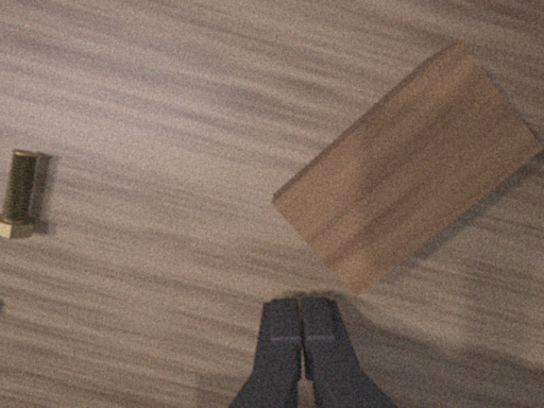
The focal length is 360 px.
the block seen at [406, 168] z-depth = 8.0 cm.
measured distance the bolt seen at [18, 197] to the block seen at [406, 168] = 9.9 cm.
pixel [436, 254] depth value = 10.1 cm.
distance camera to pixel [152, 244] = 10.3 cm.
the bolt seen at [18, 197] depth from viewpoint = 9.4 cm.
